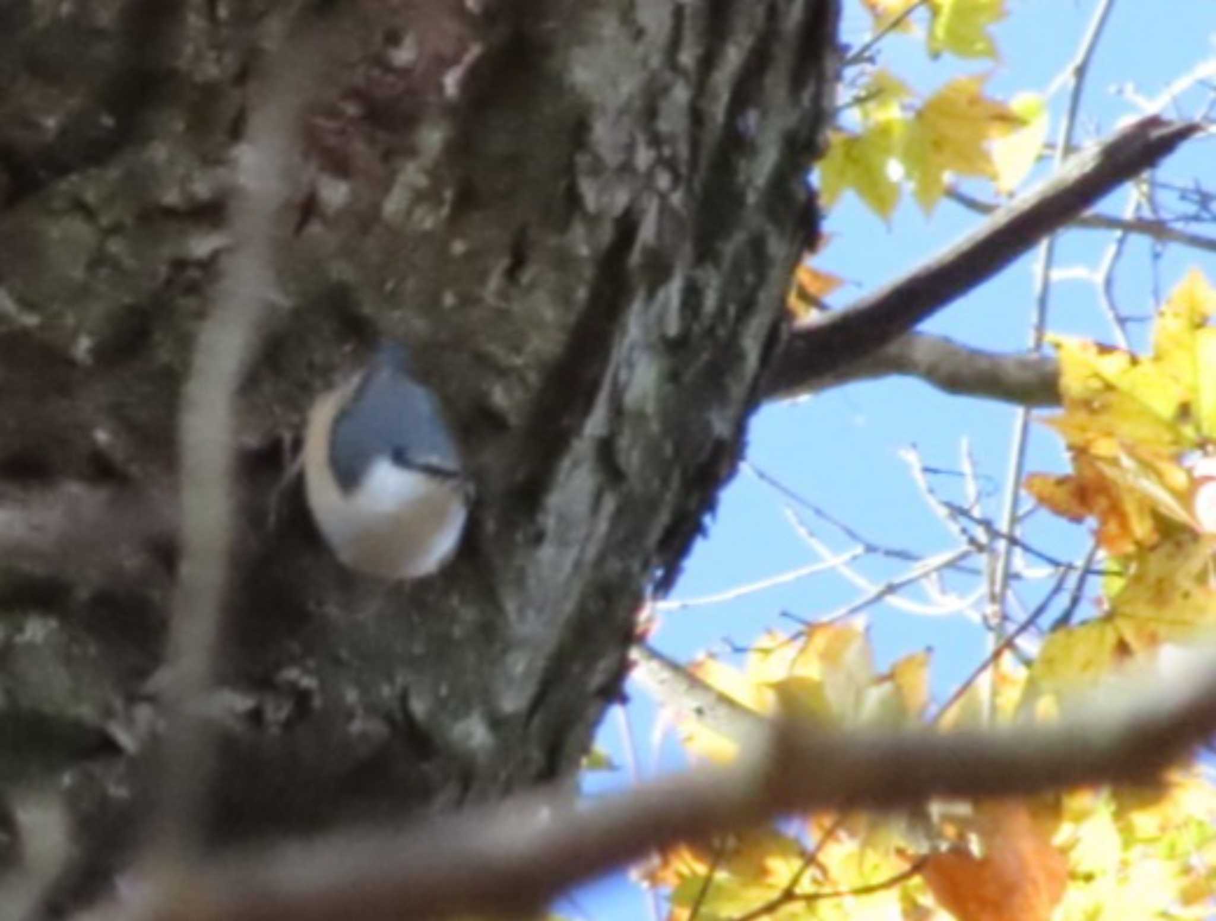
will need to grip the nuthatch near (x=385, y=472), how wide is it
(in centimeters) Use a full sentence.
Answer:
The real width of the nuthatch near (x=385, y=472) is roughly 6.7 cm.
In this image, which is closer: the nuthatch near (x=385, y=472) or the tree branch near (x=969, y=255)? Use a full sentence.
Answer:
Of the two, the nuthatch near (x=385, y=472) and the tree branch near (x=969, y=255), the one nearest the camera is the nuthatch.
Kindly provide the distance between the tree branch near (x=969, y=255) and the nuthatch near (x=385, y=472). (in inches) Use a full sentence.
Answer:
The estimated distance from the nuthatch near (x=385, y=472) to the tree branch near (x=969, y=255) is 17.7 in.
